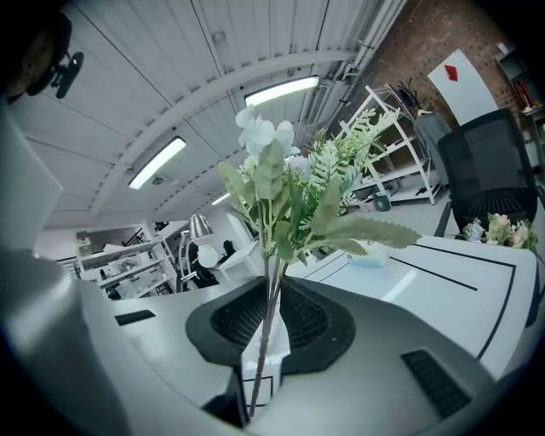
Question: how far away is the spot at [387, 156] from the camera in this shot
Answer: about 79.6 in

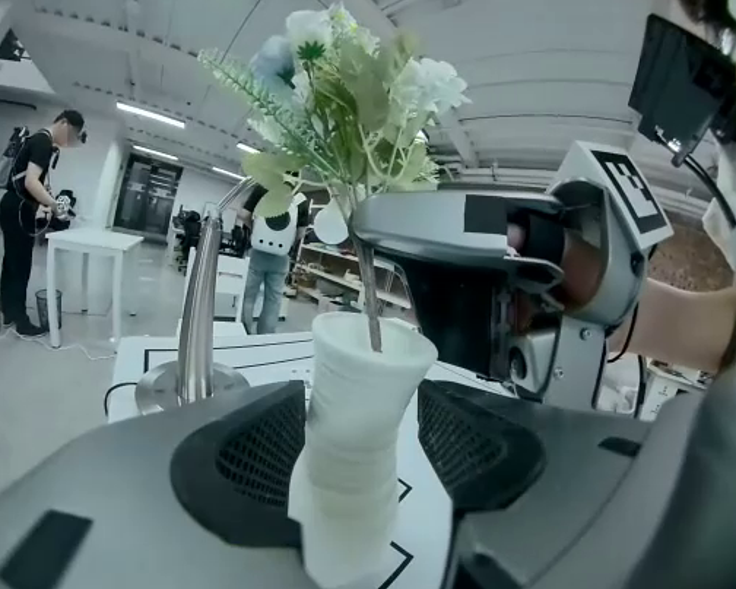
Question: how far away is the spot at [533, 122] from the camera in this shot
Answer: about 61.1 in

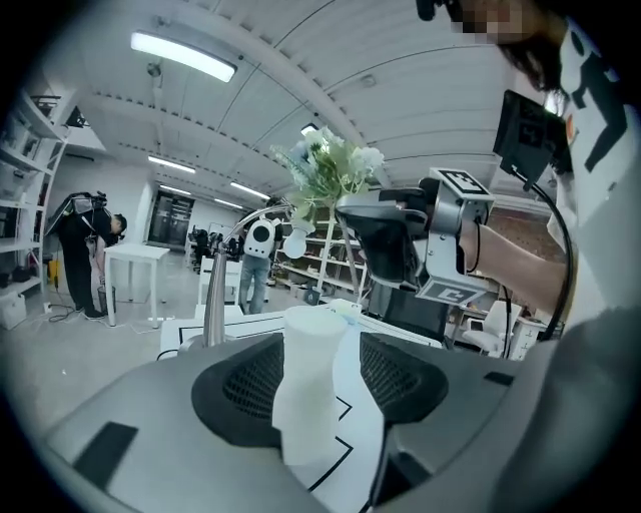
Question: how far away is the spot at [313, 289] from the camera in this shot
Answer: about 127.3 in

